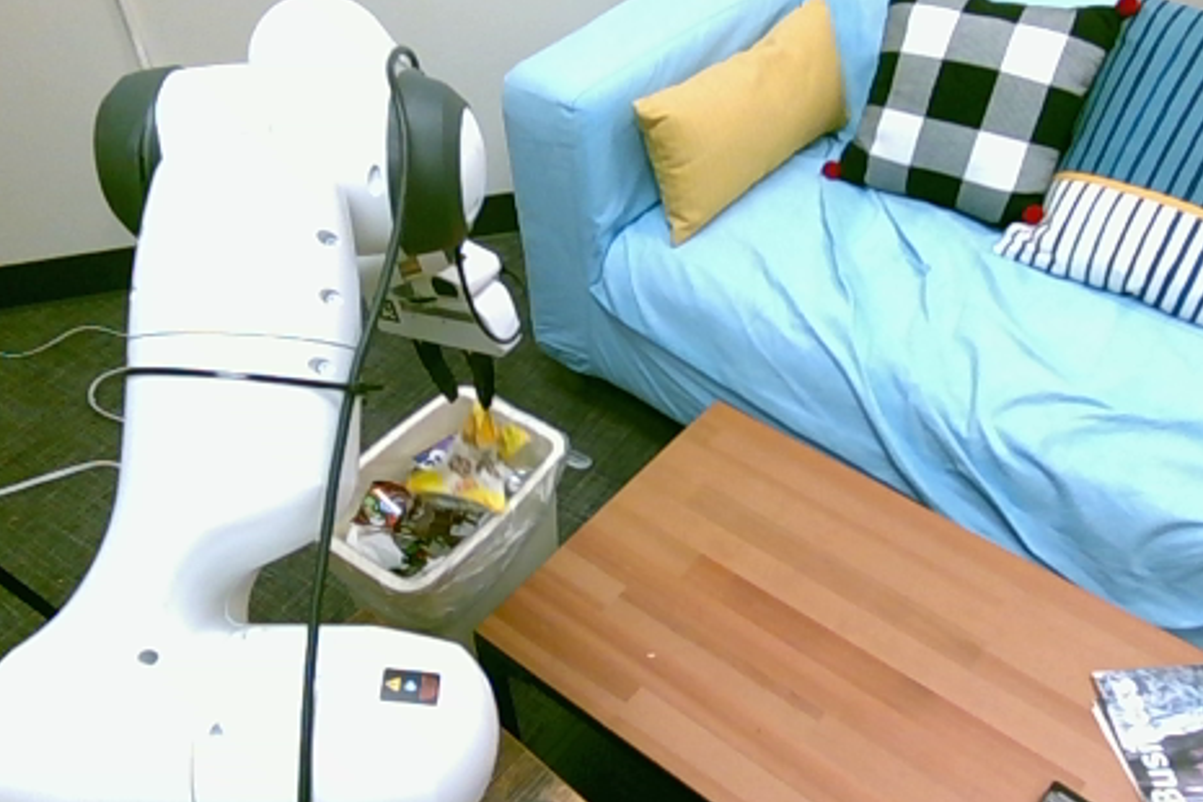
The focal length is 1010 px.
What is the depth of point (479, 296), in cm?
107.9
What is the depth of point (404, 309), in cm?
116.0
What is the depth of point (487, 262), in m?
1.087
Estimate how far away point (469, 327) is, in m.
1.116
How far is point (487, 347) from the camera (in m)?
1.122
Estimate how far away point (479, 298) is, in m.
1.081
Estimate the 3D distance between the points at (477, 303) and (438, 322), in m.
0.084
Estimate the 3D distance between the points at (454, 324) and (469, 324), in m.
0.025
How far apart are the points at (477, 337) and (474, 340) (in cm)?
0.7
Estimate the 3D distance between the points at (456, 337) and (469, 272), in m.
0.095
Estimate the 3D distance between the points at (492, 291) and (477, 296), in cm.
2.5
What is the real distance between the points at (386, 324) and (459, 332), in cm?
11.8
